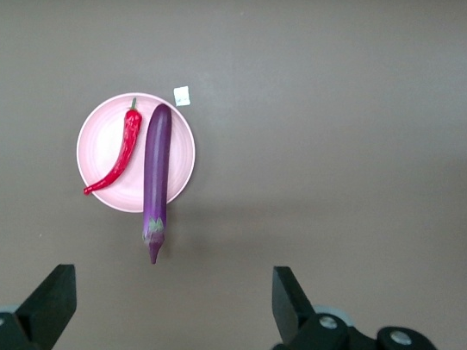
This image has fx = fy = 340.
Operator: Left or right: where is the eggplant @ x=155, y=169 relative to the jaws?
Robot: Left
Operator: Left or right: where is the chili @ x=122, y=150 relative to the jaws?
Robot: Left
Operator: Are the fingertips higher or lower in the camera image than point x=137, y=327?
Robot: Higher
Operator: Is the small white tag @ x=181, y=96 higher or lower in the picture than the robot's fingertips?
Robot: Higher
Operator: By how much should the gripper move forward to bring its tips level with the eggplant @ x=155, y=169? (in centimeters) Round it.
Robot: 37 cm
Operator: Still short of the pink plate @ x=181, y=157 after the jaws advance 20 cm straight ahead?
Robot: Yes
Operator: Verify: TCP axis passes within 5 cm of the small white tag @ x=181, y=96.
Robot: No
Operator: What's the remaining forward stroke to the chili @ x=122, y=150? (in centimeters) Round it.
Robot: 39 cm
